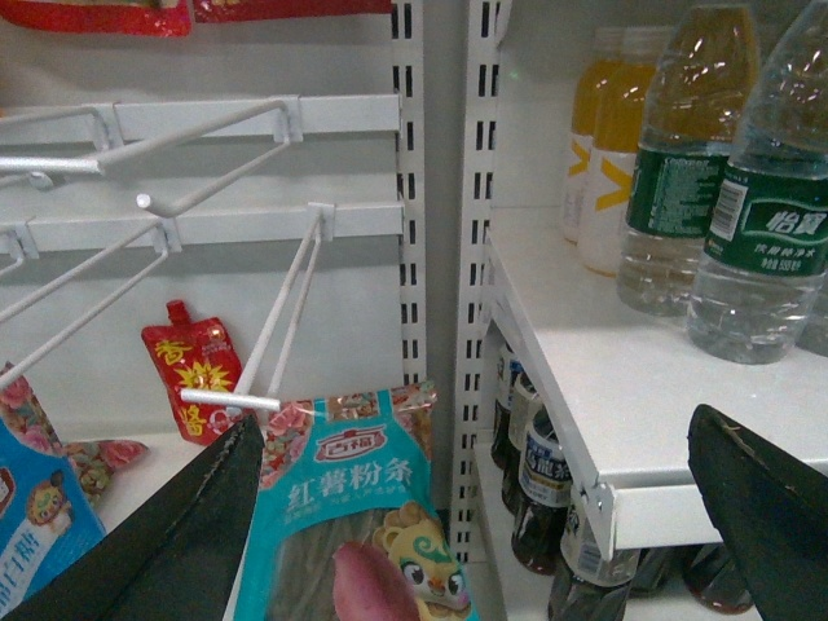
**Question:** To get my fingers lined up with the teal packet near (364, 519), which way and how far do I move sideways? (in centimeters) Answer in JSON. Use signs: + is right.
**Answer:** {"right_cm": -6.5}

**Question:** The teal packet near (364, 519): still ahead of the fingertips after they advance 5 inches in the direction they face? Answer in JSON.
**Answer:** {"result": true}

